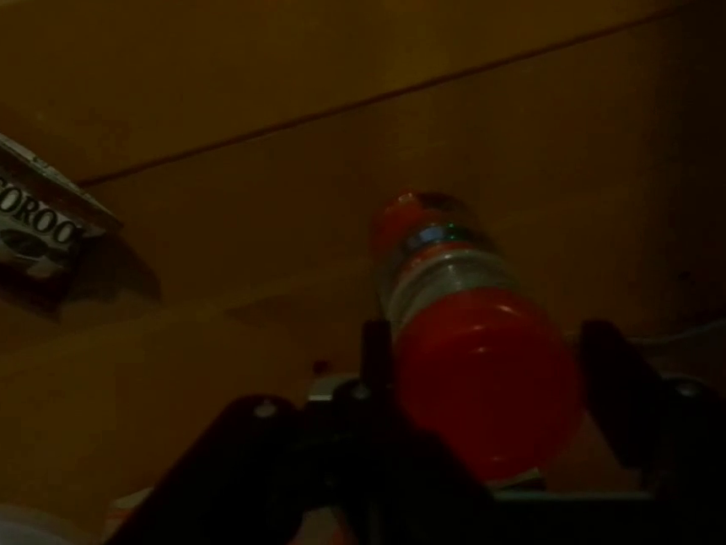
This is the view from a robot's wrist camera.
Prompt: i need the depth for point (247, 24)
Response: 0.276 meters

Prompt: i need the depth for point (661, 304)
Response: 0.332 meters

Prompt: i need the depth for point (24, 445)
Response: 0.349 meters

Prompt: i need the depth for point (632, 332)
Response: 0.338 meters

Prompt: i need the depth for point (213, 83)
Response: 0.285 meters

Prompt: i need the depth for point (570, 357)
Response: 0.164 meters

